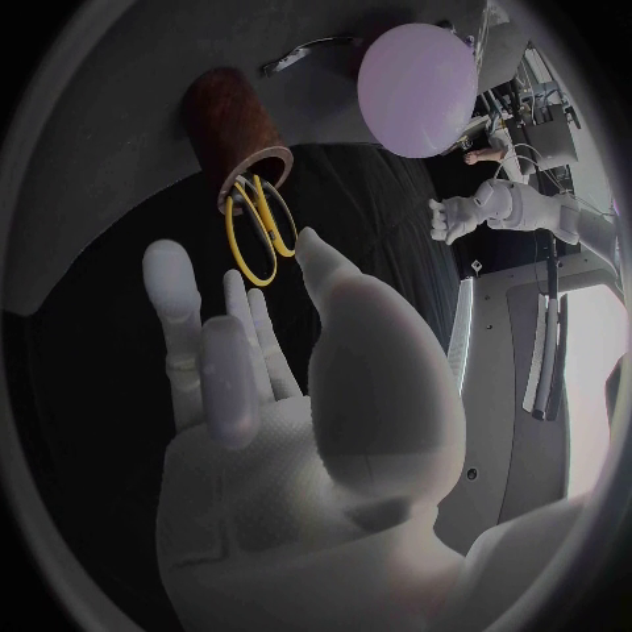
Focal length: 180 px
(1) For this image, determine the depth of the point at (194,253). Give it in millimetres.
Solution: 458
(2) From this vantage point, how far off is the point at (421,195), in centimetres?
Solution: 159.5
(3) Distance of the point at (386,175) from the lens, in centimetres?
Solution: 114.7
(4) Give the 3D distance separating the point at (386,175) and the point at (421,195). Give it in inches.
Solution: 32.6
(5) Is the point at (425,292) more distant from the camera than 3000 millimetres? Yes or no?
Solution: no
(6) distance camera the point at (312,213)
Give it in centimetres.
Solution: 72.1
